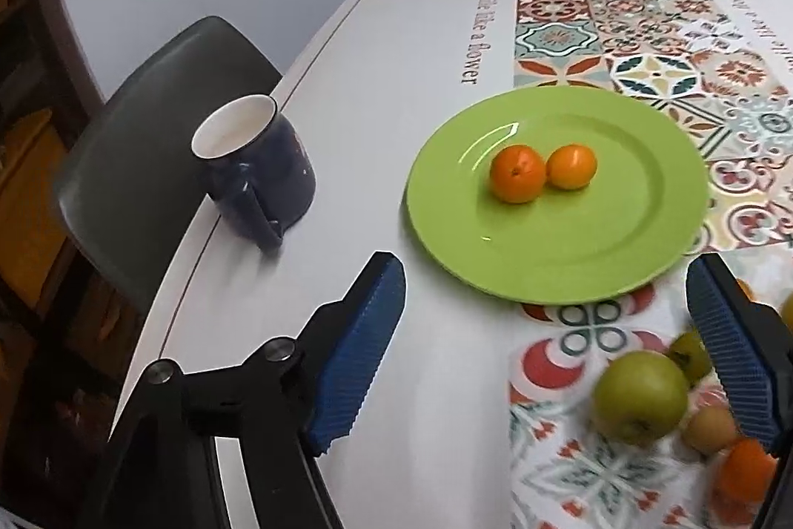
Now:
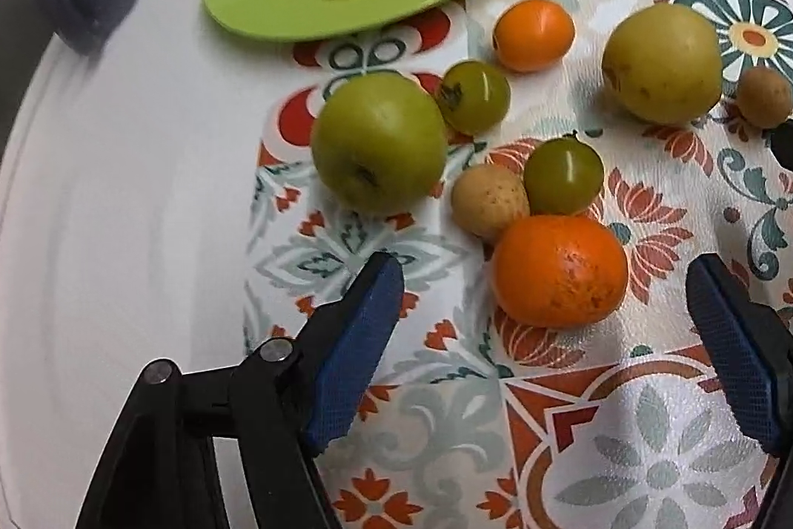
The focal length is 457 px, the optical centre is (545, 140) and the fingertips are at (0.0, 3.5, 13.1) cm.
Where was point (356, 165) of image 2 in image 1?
[637, 420]
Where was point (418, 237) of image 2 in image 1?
[656, 454]
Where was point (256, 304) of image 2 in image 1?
[522, 507]
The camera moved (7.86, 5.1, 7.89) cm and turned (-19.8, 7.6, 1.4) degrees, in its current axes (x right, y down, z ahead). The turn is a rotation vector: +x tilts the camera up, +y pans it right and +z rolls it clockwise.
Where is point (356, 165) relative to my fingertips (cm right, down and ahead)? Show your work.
In image 1: (637, 420)
Lens distortion: too large to triangulate
Depth ≈ 13.6 cm
Right of the camera ≈ -6.0 cm
Down from the camera ≈ 0.8 cm
From the fingertips = (right, down, depth) - fingertips = (-6.0, 0.8, 13.6) - (0.0, 3.5, 13.1) = (-6.0, -2.7, 0.5) cm
Between the fingers? no
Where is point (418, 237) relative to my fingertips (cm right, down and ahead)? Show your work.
In image 1: (656, 454)
Lens distortion: too large to triangulate
Depth ≈ 16.3 cm
Right of the camera ≈ -4.7 cm
Down from the camera ≈ 3.6 cm
From the fingertips = (right, down, depth) - fingertips = (-4.7, 3.6, 16.3) - (0.0, 3.5, 13.1) = (-4.7, 0.1, 3.2) cm
Between the fingers? no
